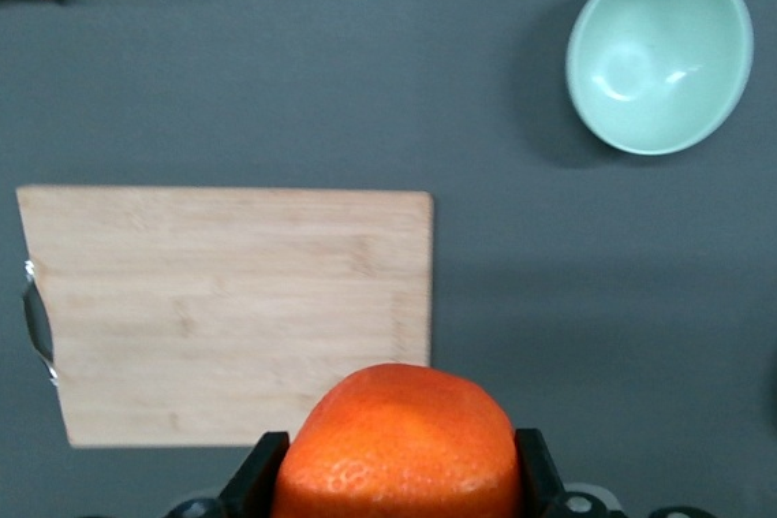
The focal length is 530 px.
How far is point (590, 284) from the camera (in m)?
0.485
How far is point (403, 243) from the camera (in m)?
0.448
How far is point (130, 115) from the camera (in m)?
0.417
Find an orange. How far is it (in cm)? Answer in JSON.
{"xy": [398, 500], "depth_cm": 11.8}
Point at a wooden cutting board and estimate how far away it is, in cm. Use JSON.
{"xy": [209, 310], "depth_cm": 45.7}
